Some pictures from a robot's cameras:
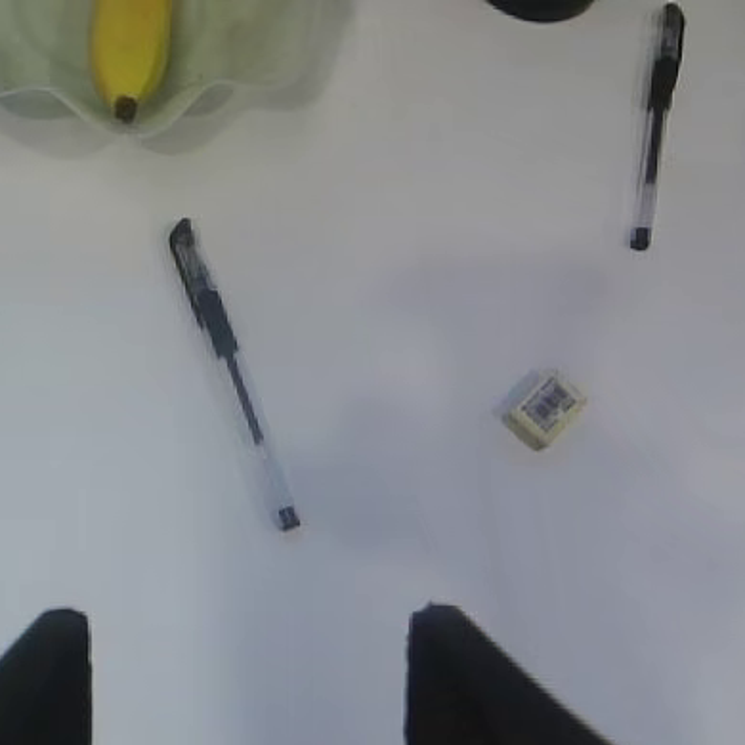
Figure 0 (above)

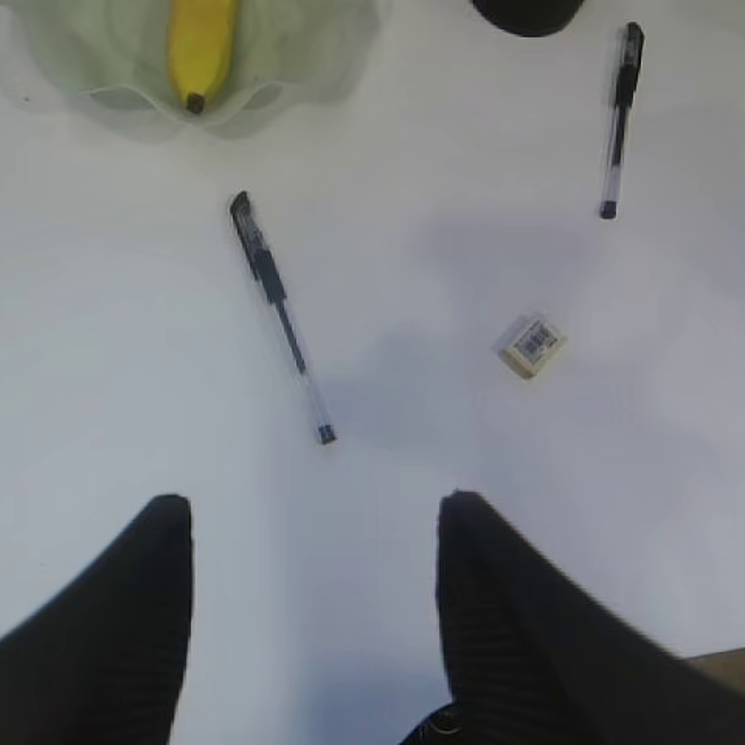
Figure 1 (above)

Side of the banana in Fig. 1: left.
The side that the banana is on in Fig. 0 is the left.
